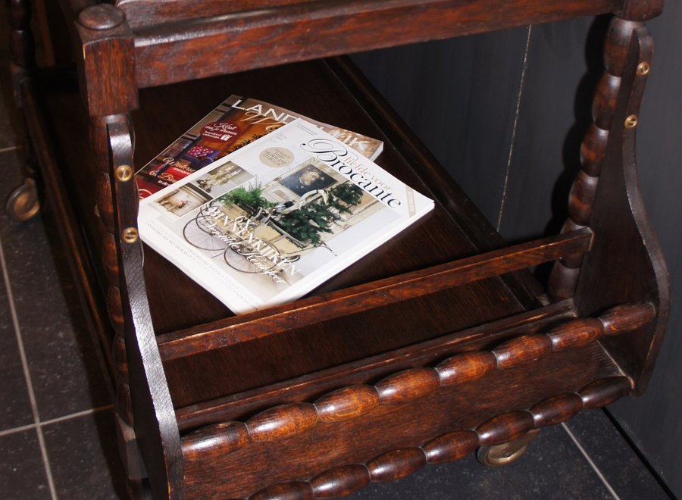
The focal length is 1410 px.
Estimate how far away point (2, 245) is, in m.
1.861
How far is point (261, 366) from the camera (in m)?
1.372
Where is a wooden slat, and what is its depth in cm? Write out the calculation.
Position in the image: (372, 295)
Edges: (160, 350), (590, 238)
Size in the image = √((590 - 160)² + (350 - 238)²) = 444 px
True size ≈ 39.5 cm
Distance from the camera = focal length × true size / size in the image = 1410 × 39.5 / 444 = 125.4 cm
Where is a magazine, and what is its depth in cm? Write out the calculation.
Position in the image: (276, 217)
Edges: (142, 239), (431, 201)
Size in the image = √((431 - 142)² + (239 - 201)²) = 291 px
True size ≈ 30.1 cm
Distance from the camera = focal length × true size / size in the image = 1410 × 30.1 / 291 = 145.8 cm
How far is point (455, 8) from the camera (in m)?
1.138
